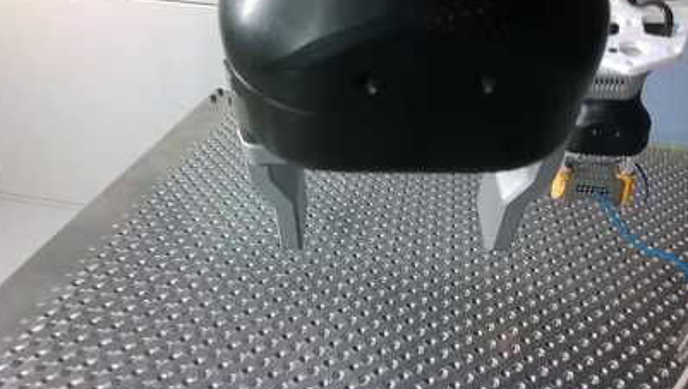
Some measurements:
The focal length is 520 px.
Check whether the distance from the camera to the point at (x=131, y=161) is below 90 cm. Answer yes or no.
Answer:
no
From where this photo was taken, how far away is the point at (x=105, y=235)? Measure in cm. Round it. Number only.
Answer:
54
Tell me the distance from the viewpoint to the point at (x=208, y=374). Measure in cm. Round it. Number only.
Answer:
40
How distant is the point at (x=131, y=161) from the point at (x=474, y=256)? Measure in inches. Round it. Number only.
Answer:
53
